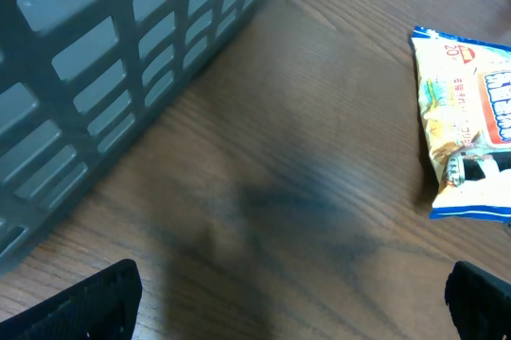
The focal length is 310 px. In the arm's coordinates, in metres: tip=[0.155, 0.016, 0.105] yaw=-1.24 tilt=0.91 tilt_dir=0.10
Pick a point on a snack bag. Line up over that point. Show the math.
Snack bag: pixel (508, 147)
Spot straight below the gripper: (244, 292)
Gap right in the picture ≈ 0.185 m
Gap up in the picture ≈ 0.105 m
Picture right, in the arm's axes = (cos(yaw), sin(yaw)) = (cos(-1.24), sin(-1.24)) = (0.325, -0.946)
Picture up, in the arm's axes = (-sin(yaw), cos(yaw)) = (0.946, 0.325)
Move = gap right · picture right + gap up · picture up = 0.185 · (0.325, -0.946) + 0.105 · (0.946, 0.325) = (0.159, -0.141) m
Goal = tip + move = (0.155, 0.016) + (0.159, -0.141) = (0.314, -0.125) m
Distance to move = √(0.159² + (-0.141)²) = 0.213 m
Lined up before moving (within 0.02 m)? 0.213 ≥ 0.02, so no
